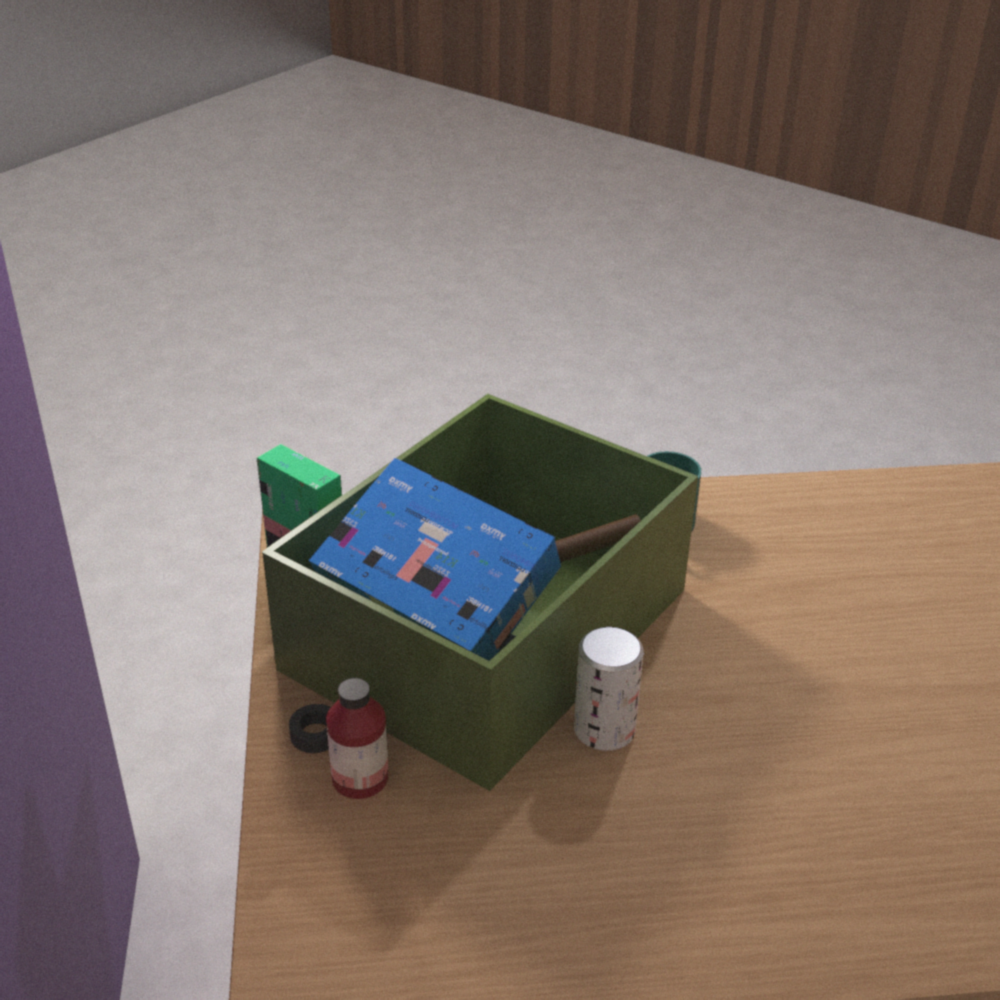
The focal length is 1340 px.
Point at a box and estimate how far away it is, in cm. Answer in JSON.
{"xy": [440, 559], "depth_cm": 139.9}
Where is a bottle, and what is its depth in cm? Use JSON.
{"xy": [357, 742], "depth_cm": 131.3}
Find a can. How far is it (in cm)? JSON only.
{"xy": [608, 688], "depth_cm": 136.0}
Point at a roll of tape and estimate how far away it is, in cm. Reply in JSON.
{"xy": [305, 720], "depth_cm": 143.5}
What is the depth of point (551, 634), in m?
1.357
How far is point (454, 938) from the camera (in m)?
1.228
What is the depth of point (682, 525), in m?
1.550
